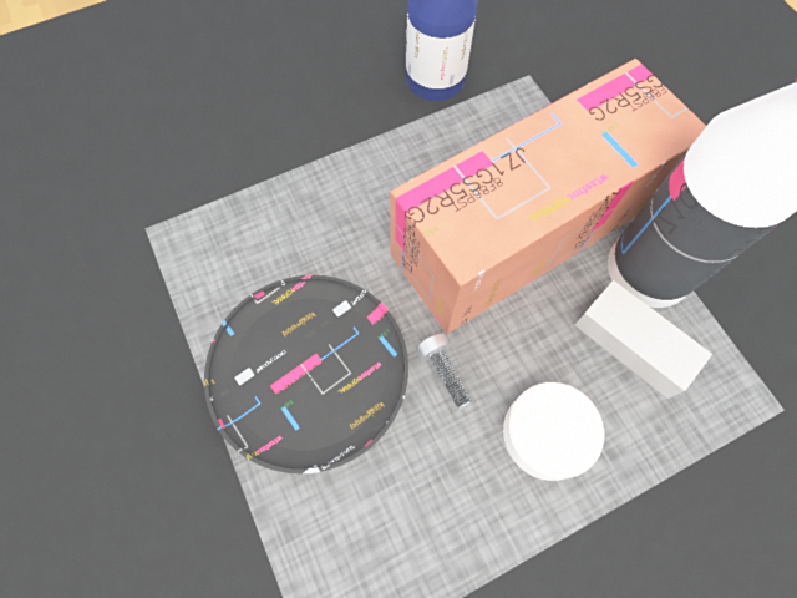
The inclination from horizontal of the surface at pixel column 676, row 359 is 0 degrees.
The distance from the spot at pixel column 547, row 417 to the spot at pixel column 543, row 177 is 6.0 inches.
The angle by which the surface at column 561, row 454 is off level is 0 degrees.
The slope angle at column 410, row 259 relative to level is 90 degrees.
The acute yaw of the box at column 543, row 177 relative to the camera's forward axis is 56 degrees.
